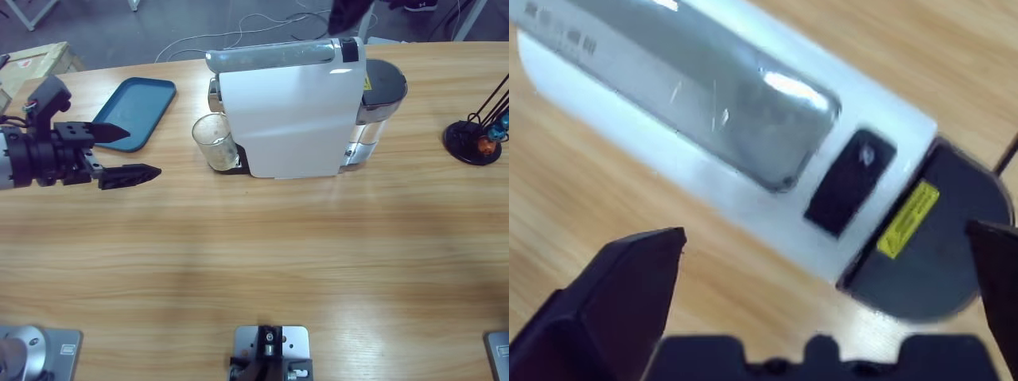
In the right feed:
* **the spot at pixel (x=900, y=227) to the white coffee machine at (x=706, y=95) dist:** 4.7 inches
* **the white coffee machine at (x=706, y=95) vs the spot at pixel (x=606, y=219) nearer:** the white coffee machine at (x=706, y=95)
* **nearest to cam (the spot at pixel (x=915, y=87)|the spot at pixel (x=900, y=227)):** the spot at pixel (x=900, y=227)
